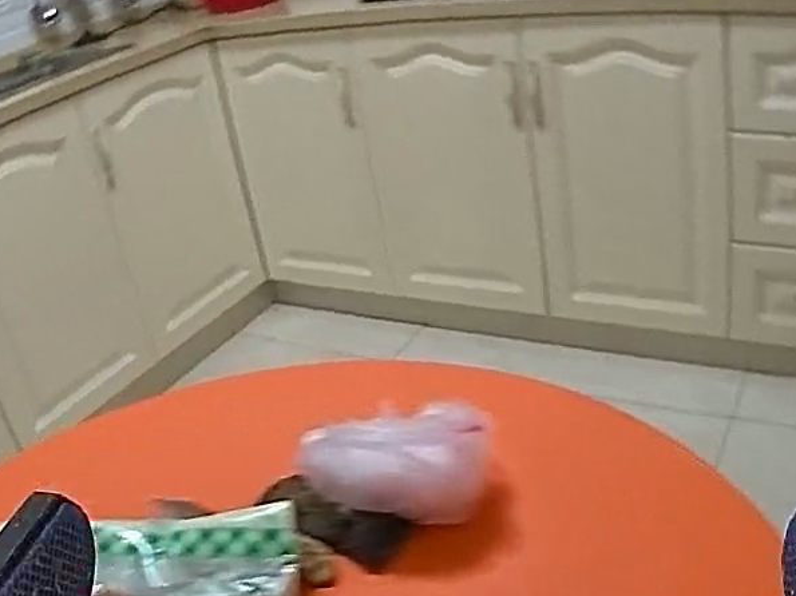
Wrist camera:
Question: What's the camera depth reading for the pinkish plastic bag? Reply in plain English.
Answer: From where the picture was taken, the pinkish plastic bag is about 15.7 in away.

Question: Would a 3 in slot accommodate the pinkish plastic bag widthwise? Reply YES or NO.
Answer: YES

